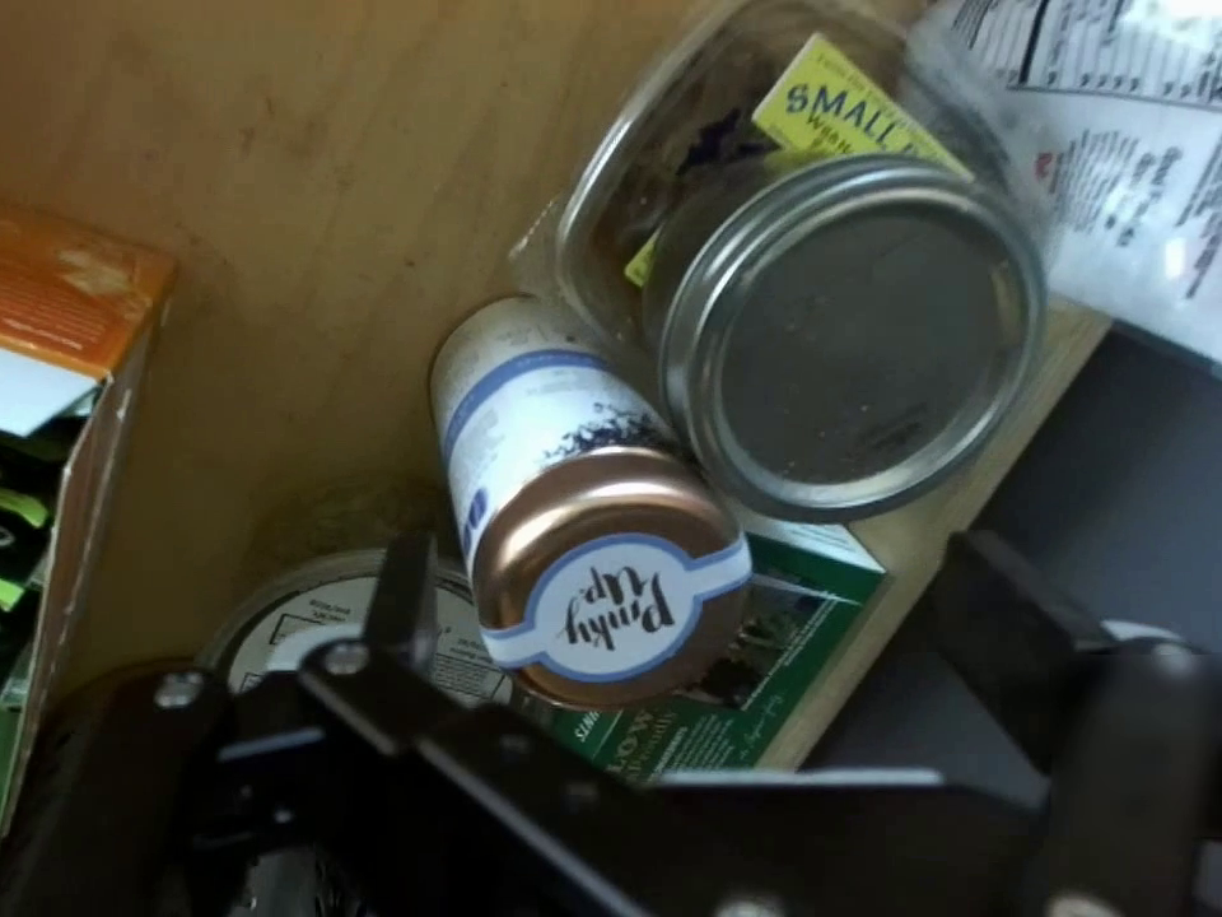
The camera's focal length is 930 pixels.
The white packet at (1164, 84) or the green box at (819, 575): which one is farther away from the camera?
The green box.

